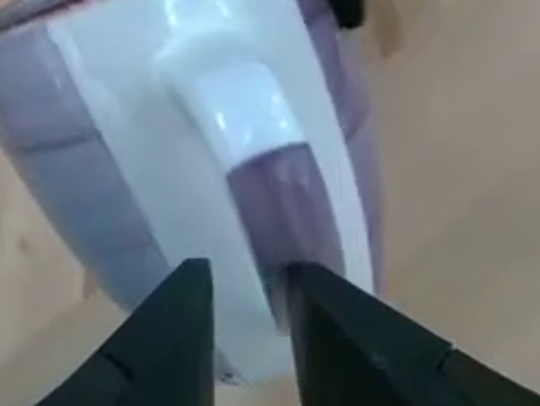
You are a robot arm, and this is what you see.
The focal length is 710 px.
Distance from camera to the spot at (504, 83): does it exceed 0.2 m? Yep
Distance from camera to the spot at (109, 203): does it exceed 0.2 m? Nope
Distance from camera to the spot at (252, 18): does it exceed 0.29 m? Nope
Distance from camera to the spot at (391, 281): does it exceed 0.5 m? Nope
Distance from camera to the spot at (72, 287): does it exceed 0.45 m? Nope
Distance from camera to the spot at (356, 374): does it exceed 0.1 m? Nope
